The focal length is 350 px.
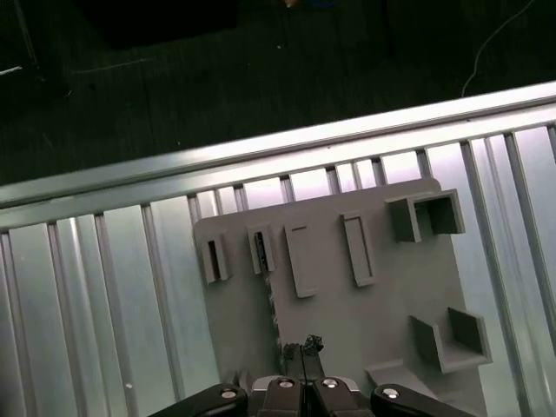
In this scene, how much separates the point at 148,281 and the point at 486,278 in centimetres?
28.2

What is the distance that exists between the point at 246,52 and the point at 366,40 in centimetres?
40.0

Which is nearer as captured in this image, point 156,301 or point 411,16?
point 156,301

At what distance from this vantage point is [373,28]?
114.1 cm

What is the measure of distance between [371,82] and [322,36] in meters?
0.224

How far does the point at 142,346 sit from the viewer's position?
279 mm

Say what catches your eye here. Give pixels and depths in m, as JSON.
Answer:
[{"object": "grey fixture", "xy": [365, 330], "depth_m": 0.277}]

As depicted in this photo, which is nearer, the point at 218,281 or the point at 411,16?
the point at 218,281

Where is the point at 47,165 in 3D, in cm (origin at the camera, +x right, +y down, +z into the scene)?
(-73.6, -15.3, 109.3)

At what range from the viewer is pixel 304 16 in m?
1.137

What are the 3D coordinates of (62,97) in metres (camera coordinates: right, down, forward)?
(-0.689, -0.372, 1.097)

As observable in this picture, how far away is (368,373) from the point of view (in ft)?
0.890

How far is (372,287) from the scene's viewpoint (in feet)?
0.915

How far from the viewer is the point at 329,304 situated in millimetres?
278

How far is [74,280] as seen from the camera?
0.921ft

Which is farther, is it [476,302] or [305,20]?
[305,20]

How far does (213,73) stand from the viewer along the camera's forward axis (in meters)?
1.111

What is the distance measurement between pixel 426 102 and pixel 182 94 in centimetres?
80.1
